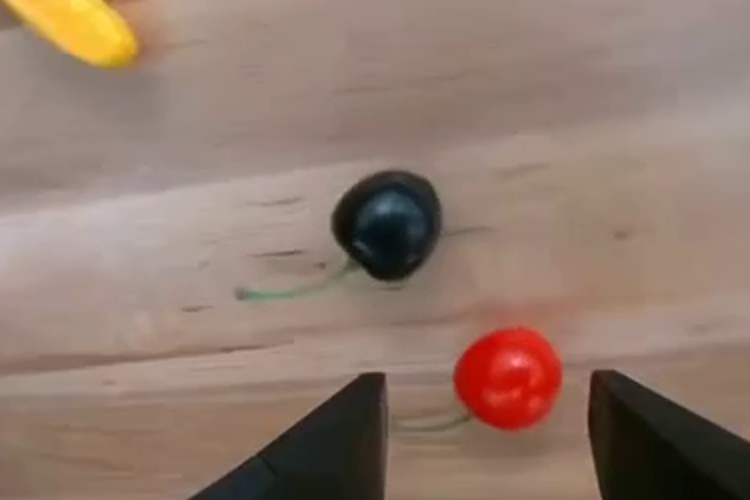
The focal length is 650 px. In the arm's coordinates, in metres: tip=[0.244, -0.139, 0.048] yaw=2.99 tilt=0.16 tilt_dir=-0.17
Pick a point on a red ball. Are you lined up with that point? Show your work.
Red ball: at (509, 375)
Where the gripper would land: (513, 283)
Error right in the picture ≈ 0.001 m
Error up in the picture ≈ -0.017 m
Picture right, in the arm's axes = (cos(yaw), sin(yaw)) = (cos(2.99), sin(2.99)) = (-0.989, 0.151)
Picture up, in the arm's axes = (-sin(yaw), cos(yaw)) = (-0.151, -0.989)
Move = error right × picture right + error up × picture up = 0.001 × (-0.989, 0.151) + (-0.017) × (-0.151, -0.989) = (0.002, 0.017) m
Target = tip + move = (0.244, -0.139) + (0.002, 0.017) = (0.246, -0.122) m
Length of the move = √(0.002² + 0.017²) = 0.017 m
Lined up (within 0.02 m)? 0.017 < 0.02, so yes
